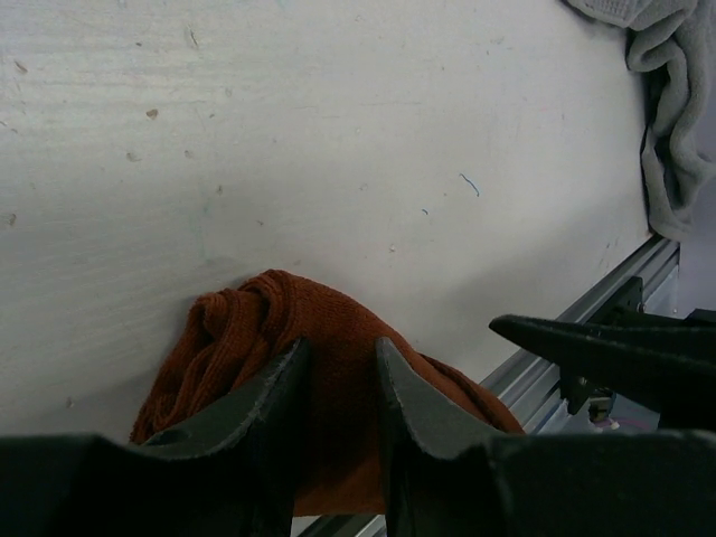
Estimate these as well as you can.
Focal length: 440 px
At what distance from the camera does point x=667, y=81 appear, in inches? 17.3 in
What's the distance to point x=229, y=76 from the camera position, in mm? 153 mm
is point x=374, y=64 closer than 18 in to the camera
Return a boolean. true
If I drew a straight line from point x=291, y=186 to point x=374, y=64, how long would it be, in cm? 7.2 cm
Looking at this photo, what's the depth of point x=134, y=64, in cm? 13.2 cm
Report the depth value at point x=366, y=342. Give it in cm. 15.1 cm
